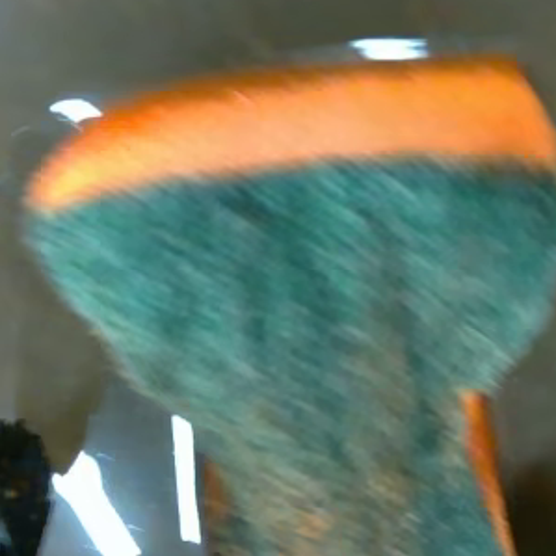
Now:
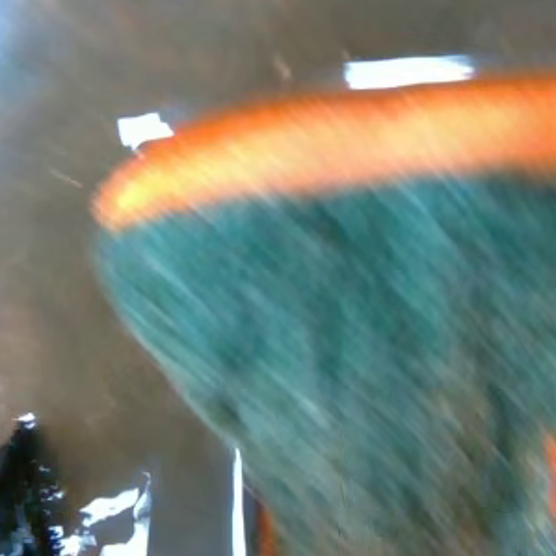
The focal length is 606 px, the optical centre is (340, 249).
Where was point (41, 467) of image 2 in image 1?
on the gripper
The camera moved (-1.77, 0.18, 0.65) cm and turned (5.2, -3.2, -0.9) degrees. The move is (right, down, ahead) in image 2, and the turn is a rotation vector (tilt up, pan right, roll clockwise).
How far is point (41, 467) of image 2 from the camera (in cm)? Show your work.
Match in image 1: it moves with the camera, so can't triangulate
Estimated depth ~ 8.9 cm
